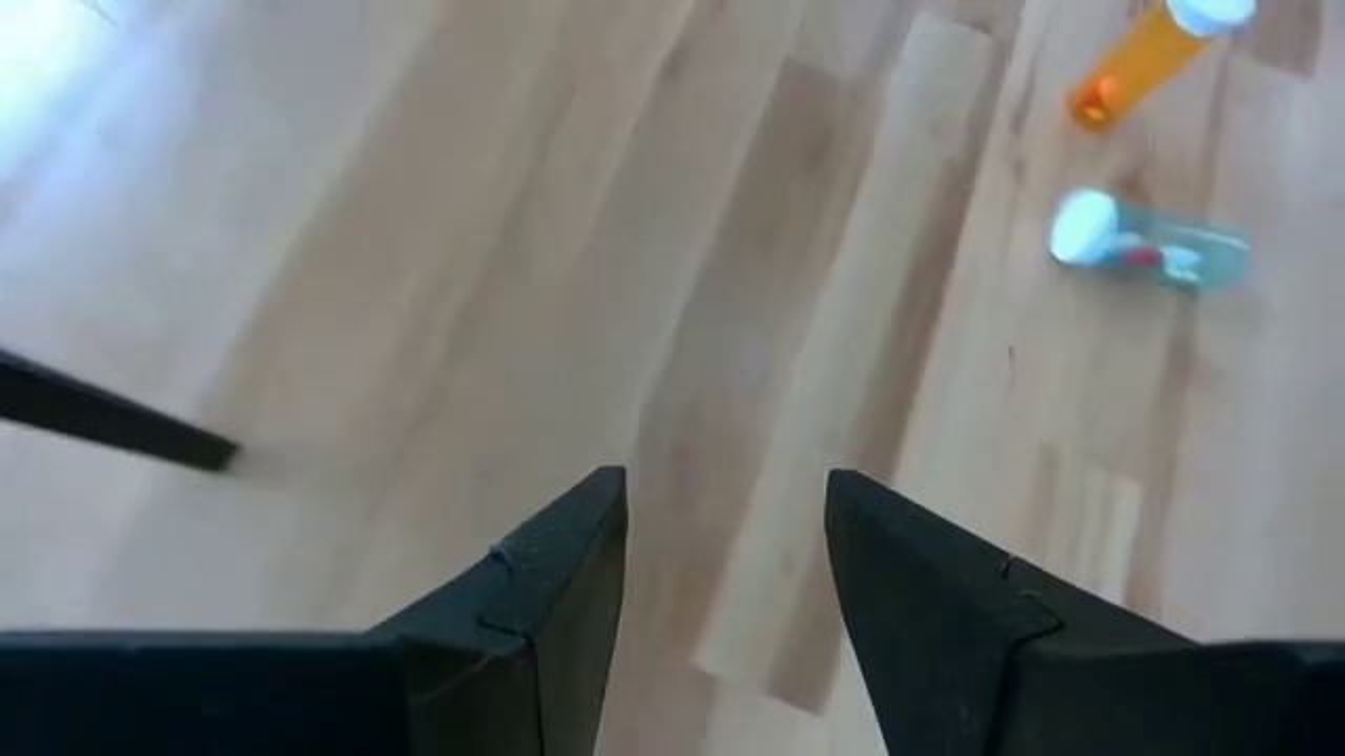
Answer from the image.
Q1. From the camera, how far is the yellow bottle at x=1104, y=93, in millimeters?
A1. 265 mm

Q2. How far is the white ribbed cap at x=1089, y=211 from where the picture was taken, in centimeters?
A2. 24.7 cm

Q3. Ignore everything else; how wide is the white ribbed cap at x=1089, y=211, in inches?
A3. 0.9 in

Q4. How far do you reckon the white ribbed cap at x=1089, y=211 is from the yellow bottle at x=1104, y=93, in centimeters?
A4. 5.7 cm

